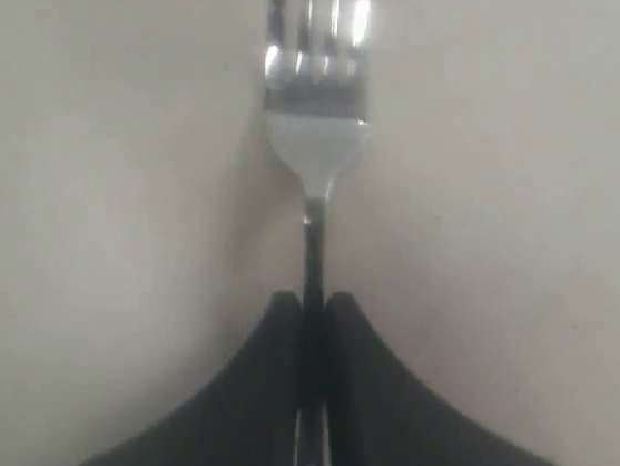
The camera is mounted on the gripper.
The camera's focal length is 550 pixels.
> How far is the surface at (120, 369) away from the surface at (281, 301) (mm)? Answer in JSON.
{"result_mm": 44}
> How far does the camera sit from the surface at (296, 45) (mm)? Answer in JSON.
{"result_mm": 134}
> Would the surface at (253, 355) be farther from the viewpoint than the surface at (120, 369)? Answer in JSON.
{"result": false}
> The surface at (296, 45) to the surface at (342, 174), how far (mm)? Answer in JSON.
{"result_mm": 34}
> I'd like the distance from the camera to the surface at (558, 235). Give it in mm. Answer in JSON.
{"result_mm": 141}
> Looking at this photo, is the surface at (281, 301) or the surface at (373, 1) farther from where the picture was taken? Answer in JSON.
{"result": "surface at (373, 1)"}
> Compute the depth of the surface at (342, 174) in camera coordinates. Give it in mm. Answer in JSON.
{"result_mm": 135}
